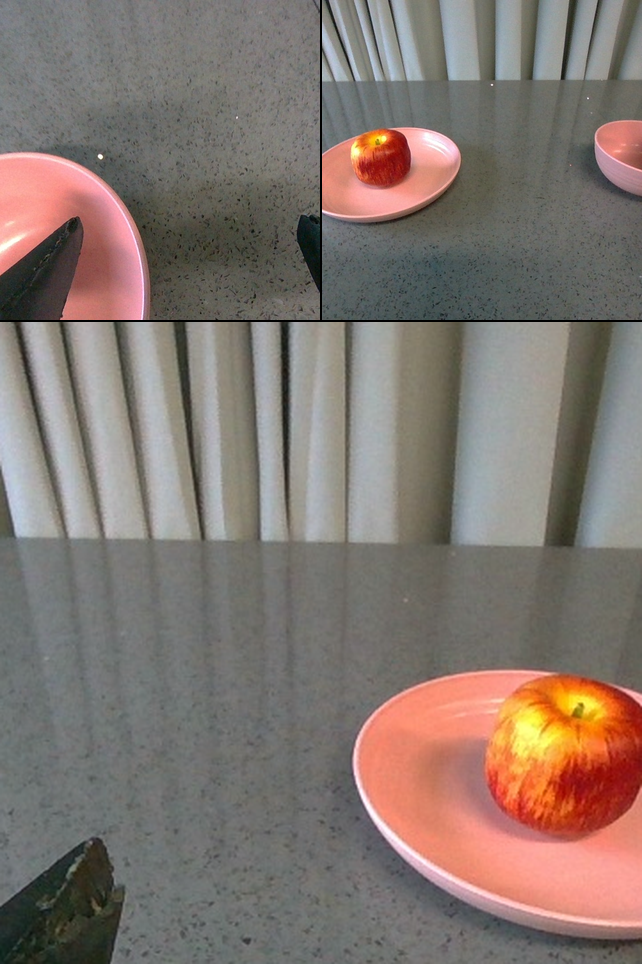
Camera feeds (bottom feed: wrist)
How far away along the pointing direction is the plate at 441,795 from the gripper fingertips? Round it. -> Something like 0.21 m.
